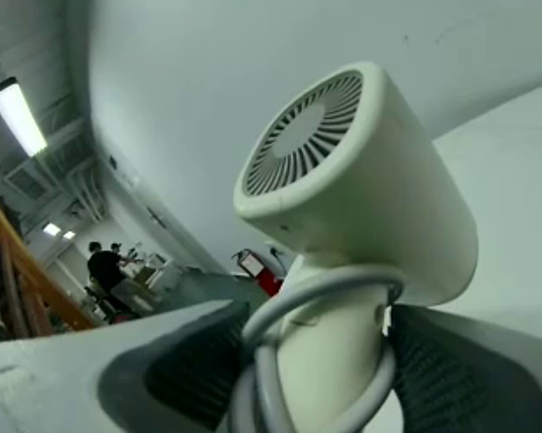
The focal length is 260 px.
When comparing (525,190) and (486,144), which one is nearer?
(525,190)

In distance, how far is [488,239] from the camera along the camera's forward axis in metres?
0.25

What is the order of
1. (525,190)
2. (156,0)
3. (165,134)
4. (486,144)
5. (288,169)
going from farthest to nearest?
(165,134), (156,0), (486,144), (525,190), (288,169)

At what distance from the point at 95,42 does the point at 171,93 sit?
2.924ft

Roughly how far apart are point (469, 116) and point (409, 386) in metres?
0.64

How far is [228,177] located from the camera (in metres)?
1.41

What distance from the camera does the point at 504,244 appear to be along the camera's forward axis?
0.23 metres

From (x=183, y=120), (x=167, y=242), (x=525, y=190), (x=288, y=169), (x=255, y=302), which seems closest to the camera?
(x=288, y=169)

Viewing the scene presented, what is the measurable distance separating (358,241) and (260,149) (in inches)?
2.15

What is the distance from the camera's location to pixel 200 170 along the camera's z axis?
1.57 metres

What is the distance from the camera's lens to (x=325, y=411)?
0.07 metres

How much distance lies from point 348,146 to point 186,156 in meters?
1.64

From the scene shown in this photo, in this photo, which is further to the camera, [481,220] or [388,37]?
[388,37]

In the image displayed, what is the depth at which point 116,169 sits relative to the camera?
326.0cm

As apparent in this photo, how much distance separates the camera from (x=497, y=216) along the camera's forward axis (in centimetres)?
25.6

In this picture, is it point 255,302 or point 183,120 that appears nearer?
point 183,120

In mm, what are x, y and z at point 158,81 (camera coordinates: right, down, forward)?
(-591, -659, 1214)

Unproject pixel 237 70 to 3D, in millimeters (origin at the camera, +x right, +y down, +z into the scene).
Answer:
(-130, -498, 838)

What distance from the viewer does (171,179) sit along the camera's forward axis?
204.0 centimetres

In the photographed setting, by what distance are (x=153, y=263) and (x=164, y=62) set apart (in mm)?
4674

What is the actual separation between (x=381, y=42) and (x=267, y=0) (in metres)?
0.35

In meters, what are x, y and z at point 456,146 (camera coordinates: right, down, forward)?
(0.362, -0.130, 0.425)

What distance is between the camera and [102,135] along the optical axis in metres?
2.70
